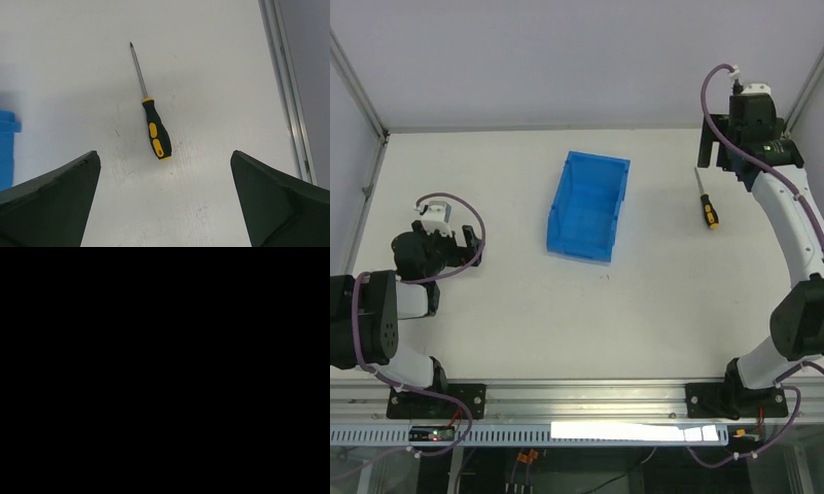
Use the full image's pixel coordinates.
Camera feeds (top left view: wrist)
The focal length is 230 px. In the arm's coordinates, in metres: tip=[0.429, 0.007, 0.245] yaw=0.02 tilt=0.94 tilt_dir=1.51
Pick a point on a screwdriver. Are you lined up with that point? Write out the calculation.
Screwdriver: at (155, 131)
Spot straight below the gripper: (155, 147)
Error right in the picture ≈ 0.001 m
Error up in the picture ≈ 0.024 m
Picture right, in the arm's axes = (cos(yaw), sin(yaw)) = (cos(0.02), sin(0.02)) = (1.000, 0.020)
Picture up, in the arm's axes = (-sin(yaw), cos(yaw)) = (-0.020, 1.000)
Move = error right × picture right + error up × picture up = 0.001 × (1.000, 0.020) + 0.024 × (-0.020, 1.000) = (0.001, 0.024) m
New position = tip + move = (0.429, 0.007) + (0.001, 0.024) = (0.430, 0.031) m
Distance to move = √(0.001² + 0.024²) = 0.024 m
Lined up (within 0.02 m)? 0.024 ≥ 0.02, so no
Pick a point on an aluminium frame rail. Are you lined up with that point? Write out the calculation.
Aluminium frame rail: at (286, 89)
Spot straight below the gripper: (155, 147)
Error right in the picture ≈ 0.244 m
Error up in the picture ≈ 0.102 m
Picture right, in the arm's axes = (cos(yaw), sin(yaw)) = (cos(0.02), sin(0.02)) = (1.000, 0.020)
Picture up, in the arm's axes = (-sin(yaw), cos(yaw)) = (-0.020, 1.000)
Move = error right × picture right + error up × picture up = 0.244 × (1.000, 0.020) + 0.102 × (-0.020, 1.000) = (0.242, 0.107) m
New position = tip + move = (0.429, 0.007) + (0.242, 0.107) = (0.671, 0.114) m
Distance to move = √(0.242² + 0.107²) = 0.265 m
Lined up (within 0.02 m)? 0.265 ≥ 0.02, so no
